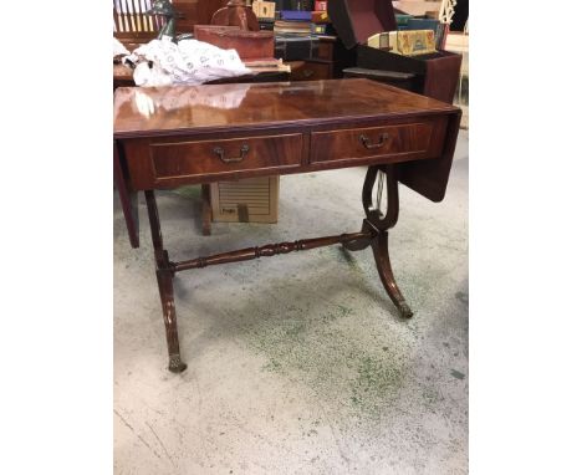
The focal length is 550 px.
So how far away from us is the drawer front near (221, 157) in this picture?
a. 2.1 feet
b. 4.3 feet
c. 18.3 feet
d. 8.9 feet
b. 4.3 feet
closer one? the cardboard box near (245, 200) / the lyre-shaped table end support near (382, 231)
a. the lyre-shaped table end support
b. the cardboard box
a. the lyre-shaped table end support
What distance separates the mahogany table top near (260, 106) from the lyre-shaped table end support near (382, 231)?
a. 2.3 feet
b. 1.6 feet
a. 2.3 feet
